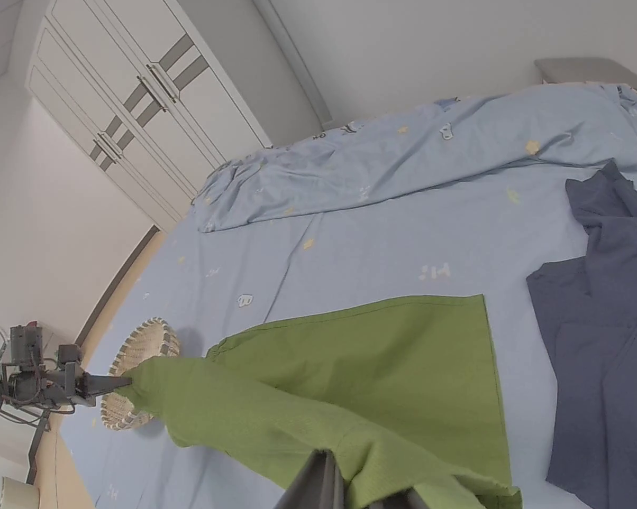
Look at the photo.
The depth of the spot at pixel (241, 152) minus the depth of the spot at pixel (152, 465) comes out to 39.2 inches.
The camera is separated from the spot at pixel (251, 258) by 28.2 inches.
From where the picture was taken, the spot at pixel (240, 229) is about 34.3 inches away.
Of the spot at pixel (192, 107) and the spot at pixel (303, 221), nearest the camera position is the spot at pixel (303, 221).
The spot at pixel (436, 73) is at a depth of 47.4 inches.
